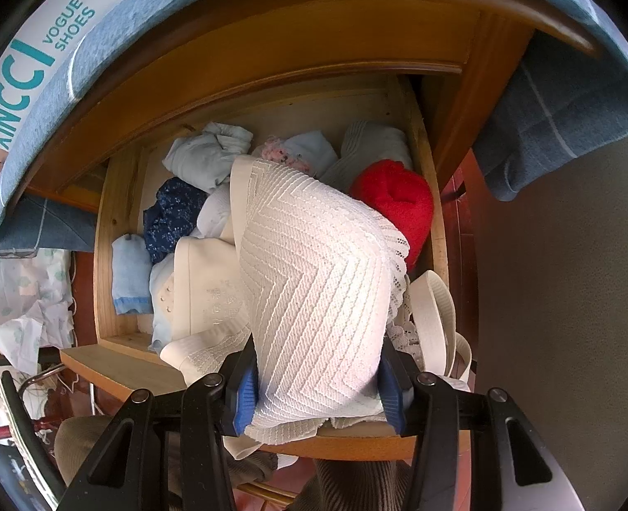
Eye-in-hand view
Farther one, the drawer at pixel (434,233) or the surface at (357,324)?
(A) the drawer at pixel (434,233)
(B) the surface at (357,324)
A
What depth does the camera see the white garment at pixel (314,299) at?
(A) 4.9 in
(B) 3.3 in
B
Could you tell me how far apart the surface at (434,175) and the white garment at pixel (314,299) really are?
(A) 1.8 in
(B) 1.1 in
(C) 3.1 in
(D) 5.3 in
D
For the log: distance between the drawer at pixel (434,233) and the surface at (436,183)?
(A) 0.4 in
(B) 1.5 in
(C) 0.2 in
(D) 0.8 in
B
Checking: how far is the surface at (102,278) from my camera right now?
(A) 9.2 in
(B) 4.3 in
A
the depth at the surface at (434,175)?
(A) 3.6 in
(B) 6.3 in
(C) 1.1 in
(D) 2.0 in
B
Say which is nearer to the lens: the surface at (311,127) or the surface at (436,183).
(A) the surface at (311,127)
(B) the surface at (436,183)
B
